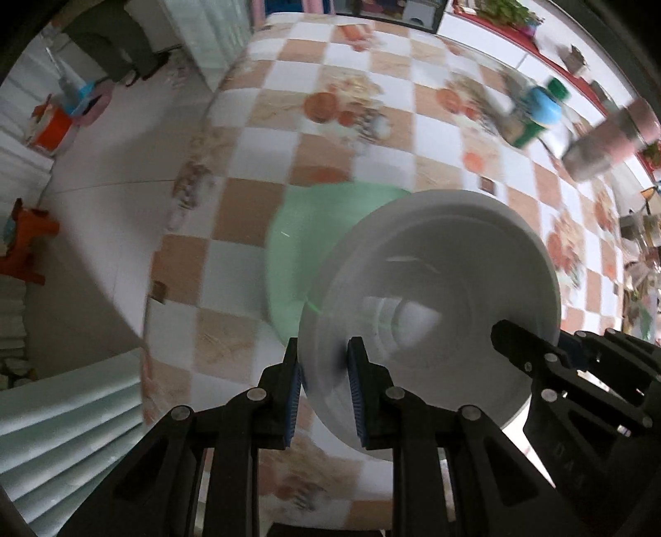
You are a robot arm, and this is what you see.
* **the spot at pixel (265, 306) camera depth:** 22.0 centimetres.
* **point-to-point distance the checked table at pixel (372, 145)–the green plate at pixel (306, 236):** 12.8 centimetres.
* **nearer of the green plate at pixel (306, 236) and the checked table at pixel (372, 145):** The green plate.
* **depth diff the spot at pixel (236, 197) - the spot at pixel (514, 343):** 12.1 centimetres.
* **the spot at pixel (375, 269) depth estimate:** 13.0 centimetres.
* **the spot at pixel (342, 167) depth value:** 23.1 centimetres.
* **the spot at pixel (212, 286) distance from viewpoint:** 21.8 centimetres.
